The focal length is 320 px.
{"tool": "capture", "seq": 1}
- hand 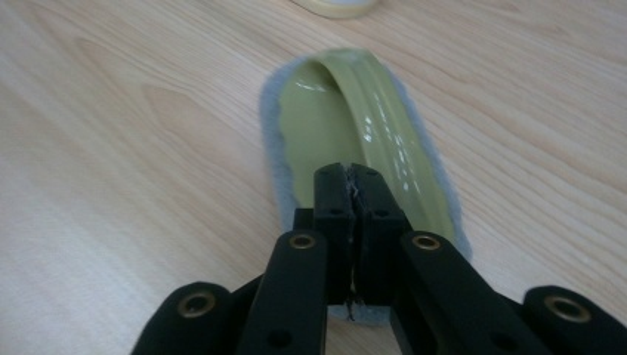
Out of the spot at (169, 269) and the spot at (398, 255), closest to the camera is the spot at (398, 255).
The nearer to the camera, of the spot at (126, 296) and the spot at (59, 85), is the spot at (126, 296).
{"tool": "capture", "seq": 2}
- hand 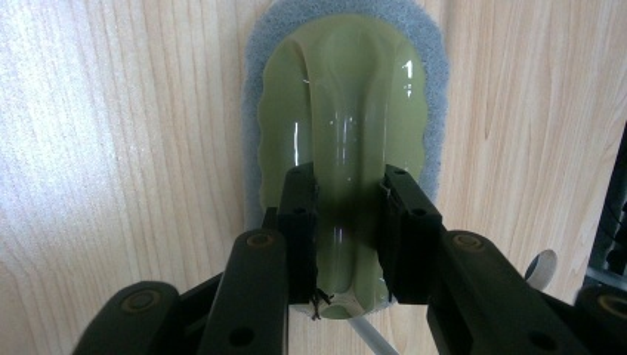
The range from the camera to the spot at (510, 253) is 0.28 m.
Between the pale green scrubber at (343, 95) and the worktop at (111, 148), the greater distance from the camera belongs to the worktop.
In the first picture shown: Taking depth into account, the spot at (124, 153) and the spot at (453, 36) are 0.22 m apart.
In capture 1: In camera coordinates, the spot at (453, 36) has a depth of 0.22 m.
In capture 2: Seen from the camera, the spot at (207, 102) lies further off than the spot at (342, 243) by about 0.05 m.
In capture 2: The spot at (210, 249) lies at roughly 0.17 m from the camera.
